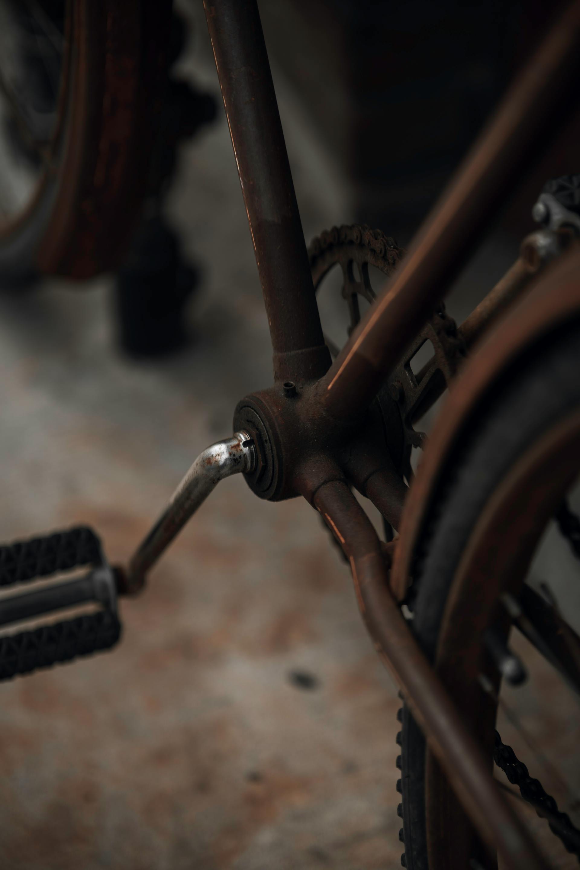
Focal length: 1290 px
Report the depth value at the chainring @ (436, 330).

approximately 67.9 centimetres

